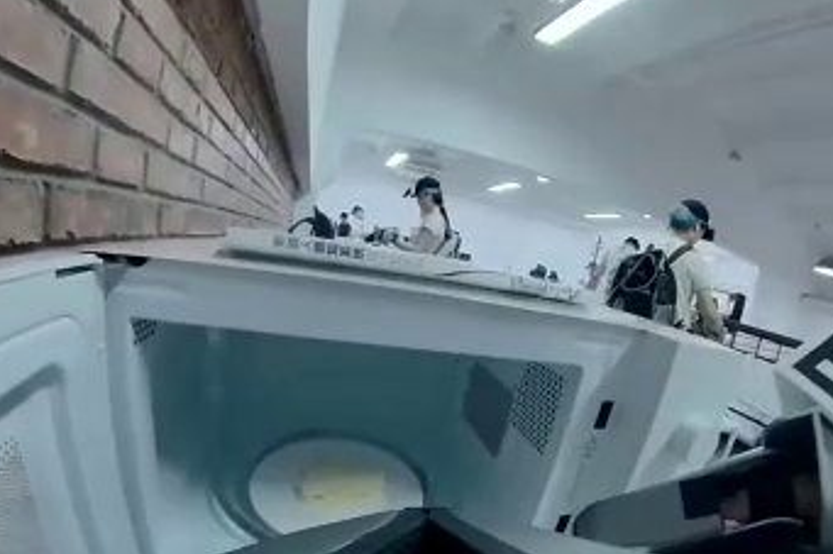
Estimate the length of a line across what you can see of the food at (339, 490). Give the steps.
Physical span ≈ 7.9 cm
Edges: (296, 490), (384, 490)
Span in the image = 384 − 296 = 88 px
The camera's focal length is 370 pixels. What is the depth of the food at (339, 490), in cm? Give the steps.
Depth = focal length × physical span / span in the image = 370 × 7.9 / 88 = 33.2 cm
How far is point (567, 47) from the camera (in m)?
2.755
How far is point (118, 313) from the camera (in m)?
0.161
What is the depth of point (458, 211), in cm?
411.6
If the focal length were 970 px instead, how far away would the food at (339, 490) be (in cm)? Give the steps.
Depth = focal length × physical span / span in the image = 970 × 7.9 / 88 = 87.1 cm
